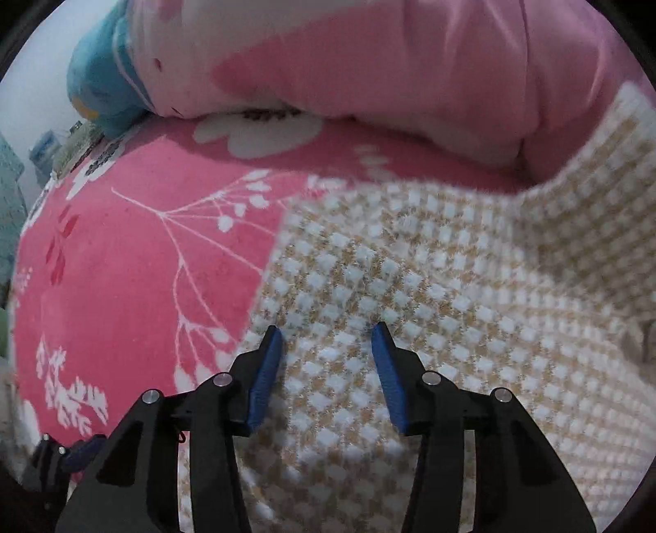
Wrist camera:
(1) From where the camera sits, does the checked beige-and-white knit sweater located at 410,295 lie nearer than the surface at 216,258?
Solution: yes
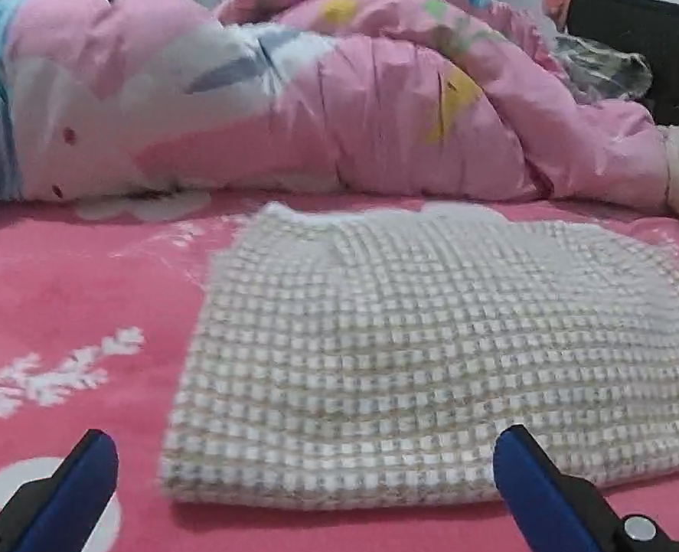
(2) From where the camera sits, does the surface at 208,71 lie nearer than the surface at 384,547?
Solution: no
